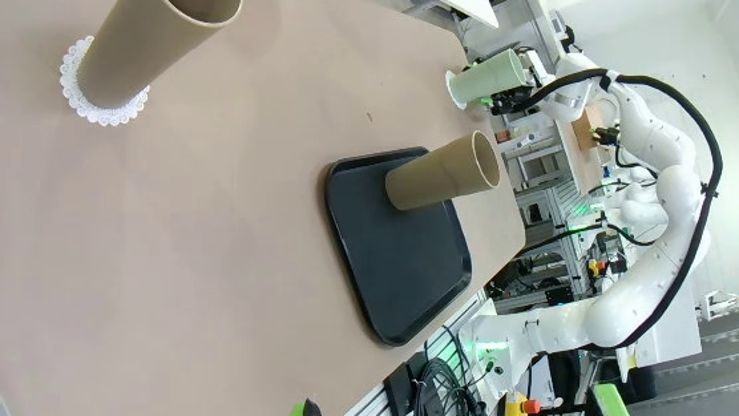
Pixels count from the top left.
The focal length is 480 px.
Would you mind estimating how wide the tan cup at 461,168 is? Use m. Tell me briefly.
Close to 0.07 metres.
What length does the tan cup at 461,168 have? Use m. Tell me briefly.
Best guess, 0.17 metres.
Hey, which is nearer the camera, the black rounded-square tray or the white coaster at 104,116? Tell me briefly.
Looks like the white coaster.
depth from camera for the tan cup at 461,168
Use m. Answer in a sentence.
It's 0.64 metres away.
